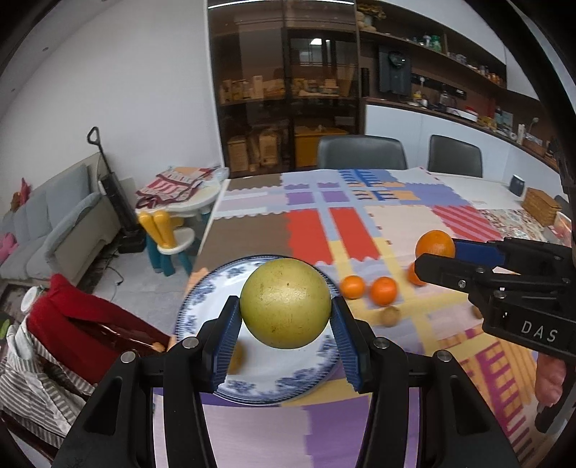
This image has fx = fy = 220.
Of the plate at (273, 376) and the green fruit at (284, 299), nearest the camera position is the green fruit.
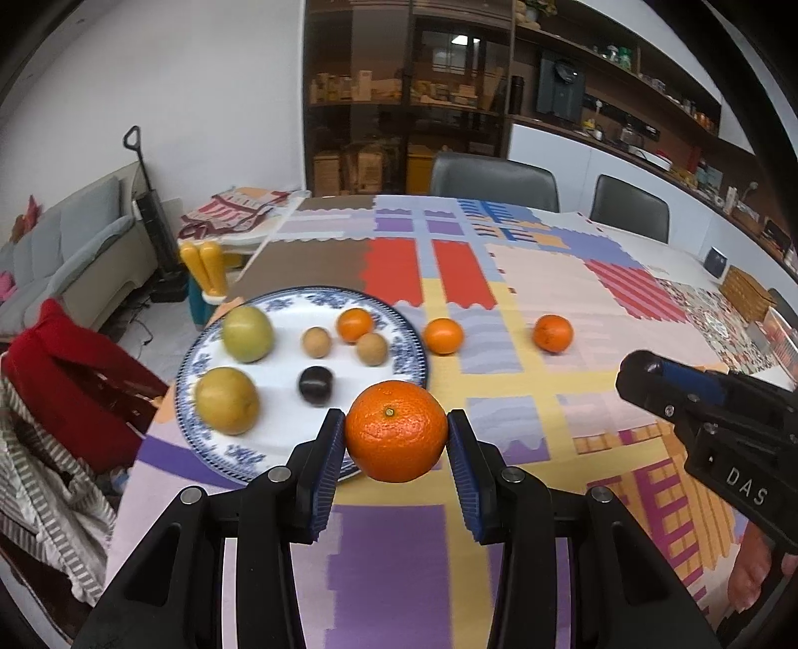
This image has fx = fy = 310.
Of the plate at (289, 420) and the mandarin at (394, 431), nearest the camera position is the mandarin.
